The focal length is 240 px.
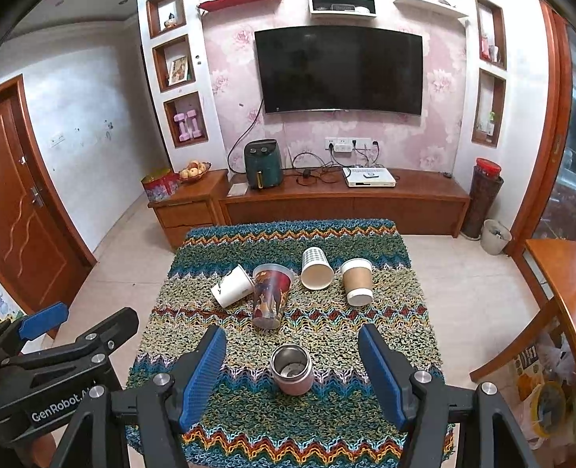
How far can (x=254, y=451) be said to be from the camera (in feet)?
0.911

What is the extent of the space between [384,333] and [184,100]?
181.5cm

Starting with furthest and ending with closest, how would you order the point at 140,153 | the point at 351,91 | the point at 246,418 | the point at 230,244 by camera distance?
1. the point at 140,153
2. the point at 351,91
3. the point at 230,244
4. the point at 246,418

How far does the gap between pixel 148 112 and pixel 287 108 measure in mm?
2222

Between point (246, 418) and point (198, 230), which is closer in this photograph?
point (246, 418)

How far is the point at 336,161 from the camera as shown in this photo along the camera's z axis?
5.752ft

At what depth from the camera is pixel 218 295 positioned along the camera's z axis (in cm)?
49.2

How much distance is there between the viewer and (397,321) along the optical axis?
44.7 centimetres

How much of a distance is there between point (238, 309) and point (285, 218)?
3.791ft

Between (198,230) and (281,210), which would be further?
(281,210)

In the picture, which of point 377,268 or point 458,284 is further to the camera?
point 458,284

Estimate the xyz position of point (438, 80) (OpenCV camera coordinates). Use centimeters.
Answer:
(103.8, -113.9, 123.5)

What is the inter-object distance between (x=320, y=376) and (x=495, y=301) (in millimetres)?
1459

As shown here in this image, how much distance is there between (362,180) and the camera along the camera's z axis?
1489 millimetres

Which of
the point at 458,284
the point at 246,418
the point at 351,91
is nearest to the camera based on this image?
the point at 246,418

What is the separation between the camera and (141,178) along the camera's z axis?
2577 millimetres

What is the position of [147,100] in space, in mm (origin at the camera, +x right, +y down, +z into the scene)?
(-1815, -1813, 2457)

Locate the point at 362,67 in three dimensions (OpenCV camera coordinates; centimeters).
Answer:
(46.0, -109.2, 125.9)

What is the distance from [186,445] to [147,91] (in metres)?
3.540

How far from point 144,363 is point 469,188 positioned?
85.99 inches

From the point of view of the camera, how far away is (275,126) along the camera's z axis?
1625mm

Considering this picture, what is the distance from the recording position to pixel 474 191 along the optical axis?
1.383 meters

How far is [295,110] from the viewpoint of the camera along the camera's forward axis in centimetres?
149.4
